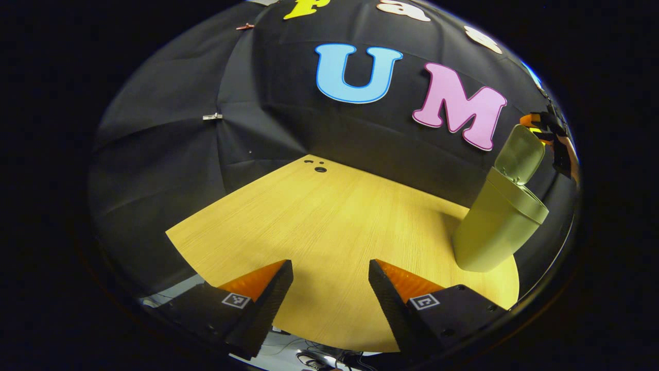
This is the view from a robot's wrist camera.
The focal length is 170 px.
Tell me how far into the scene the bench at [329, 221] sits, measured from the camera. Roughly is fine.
about 0.44 m
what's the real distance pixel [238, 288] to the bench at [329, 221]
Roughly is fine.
about 0.36 m
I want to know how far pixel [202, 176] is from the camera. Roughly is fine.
about 0.60 m
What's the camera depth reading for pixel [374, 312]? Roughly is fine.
about 0.22 m
